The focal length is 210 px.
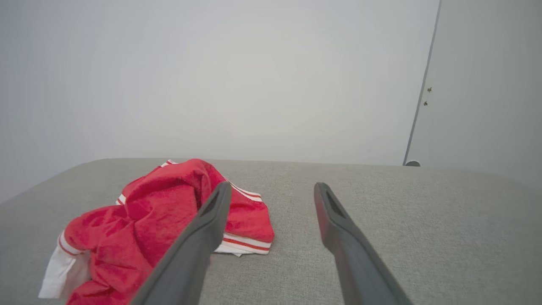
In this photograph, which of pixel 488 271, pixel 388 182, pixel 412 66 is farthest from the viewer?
pixel 412 66

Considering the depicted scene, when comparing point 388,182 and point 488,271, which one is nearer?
point 488,271

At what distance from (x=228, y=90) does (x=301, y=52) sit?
0.226 m

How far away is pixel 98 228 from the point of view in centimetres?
19.6

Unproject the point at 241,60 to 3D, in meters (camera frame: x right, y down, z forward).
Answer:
(-0.077, -0.248, 0.563)

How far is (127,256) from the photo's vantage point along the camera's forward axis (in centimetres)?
17.9

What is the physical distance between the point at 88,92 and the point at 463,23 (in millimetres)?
1072

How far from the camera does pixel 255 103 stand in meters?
0.607

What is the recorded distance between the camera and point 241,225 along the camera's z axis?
0.234 m

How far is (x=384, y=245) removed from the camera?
0.242 meters

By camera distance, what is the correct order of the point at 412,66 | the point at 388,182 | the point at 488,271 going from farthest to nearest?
the point at 412,66, the point at 388,182, the point at 488,271

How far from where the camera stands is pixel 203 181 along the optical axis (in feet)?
0.746

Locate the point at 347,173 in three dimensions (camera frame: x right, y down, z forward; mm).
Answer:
(147, 40, 398)

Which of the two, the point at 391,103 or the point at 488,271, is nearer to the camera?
the point at 488,271

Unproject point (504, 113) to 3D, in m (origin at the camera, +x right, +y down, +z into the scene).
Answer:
(0.629, -0.105, 0.529)

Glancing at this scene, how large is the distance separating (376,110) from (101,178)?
0.701 m

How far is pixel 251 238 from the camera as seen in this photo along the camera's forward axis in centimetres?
23.4

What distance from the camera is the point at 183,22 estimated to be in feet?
1.775

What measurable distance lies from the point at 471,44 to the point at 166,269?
73.1 cm

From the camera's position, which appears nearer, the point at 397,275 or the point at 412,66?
the point at 397,275

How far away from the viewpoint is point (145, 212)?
0.213m

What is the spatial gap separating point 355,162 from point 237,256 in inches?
19.43

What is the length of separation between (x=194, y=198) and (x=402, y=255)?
0.238m
